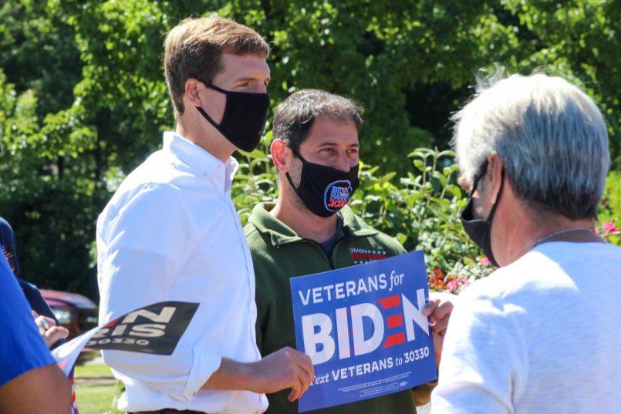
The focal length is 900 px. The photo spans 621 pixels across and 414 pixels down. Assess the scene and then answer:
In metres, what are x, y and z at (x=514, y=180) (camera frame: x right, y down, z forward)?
(0.44, -0.06, 1.97)

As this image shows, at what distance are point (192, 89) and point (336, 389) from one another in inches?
43.4

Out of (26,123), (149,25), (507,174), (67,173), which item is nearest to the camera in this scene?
(507,174)

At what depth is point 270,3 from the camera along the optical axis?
1261 cm

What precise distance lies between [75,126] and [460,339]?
13.9 metres

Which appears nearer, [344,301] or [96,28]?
[344,301]

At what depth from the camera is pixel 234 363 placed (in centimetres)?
259

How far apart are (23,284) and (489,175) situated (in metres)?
2.07

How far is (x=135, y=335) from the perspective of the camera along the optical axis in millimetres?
2062

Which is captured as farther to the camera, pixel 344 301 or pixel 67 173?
pixel 67 173

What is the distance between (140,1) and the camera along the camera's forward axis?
39.6 feet

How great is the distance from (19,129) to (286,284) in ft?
49.1

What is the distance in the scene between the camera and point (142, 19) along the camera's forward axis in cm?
1176

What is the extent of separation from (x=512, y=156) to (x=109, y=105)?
12.1 meters

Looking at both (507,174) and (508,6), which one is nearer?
(507,174)

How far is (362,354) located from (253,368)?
543 millimetres

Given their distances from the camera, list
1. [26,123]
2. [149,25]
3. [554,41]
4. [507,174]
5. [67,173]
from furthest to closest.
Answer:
1. [67,173]
2. [26,123]
3. [554,41]
4. [149,25]
5. [507,174]

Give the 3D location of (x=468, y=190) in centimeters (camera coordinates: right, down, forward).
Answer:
(37, -4, 213)

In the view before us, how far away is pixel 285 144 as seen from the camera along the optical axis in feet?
12.0

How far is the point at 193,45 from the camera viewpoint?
2955 mm

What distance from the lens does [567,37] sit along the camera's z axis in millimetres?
13650

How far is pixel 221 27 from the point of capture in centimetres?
297

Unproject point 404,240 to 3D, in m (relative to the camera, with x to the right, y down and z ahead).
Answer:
(0.57, 0.20, 5.43)
